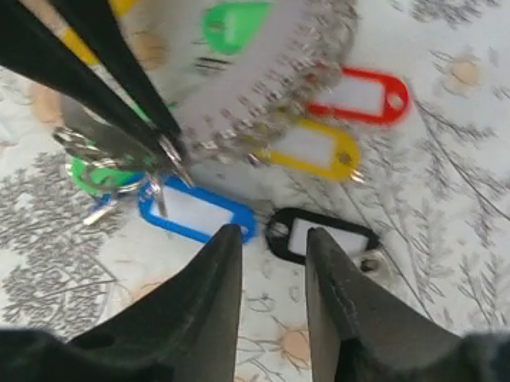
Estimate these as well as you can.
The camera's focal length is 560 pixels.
Prompt: In a horizontally flipped copy of this photo, which side would the blue tag at (200, 213) be on compared with the yellow handle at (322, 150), left or right?
Response: right

Prompt: Between the blue tag at (200, 213) and the yellow handle, which would min() with key set to pixel x return, the yellow handle or the blue tag at (200, 213)?
Response: the blue tag

